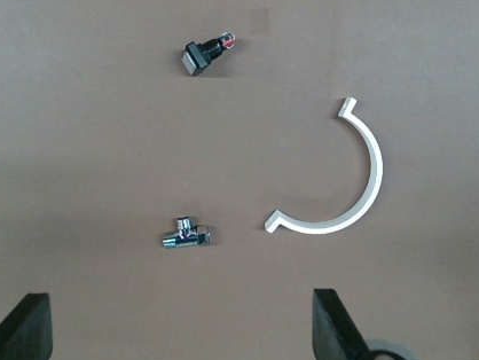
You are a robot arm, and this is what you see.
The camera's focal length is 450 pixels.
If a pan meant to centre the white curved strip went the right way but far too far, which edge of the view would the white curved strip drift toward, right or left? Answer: left
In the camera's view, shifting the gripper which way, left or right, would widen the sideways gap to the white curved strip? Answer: left
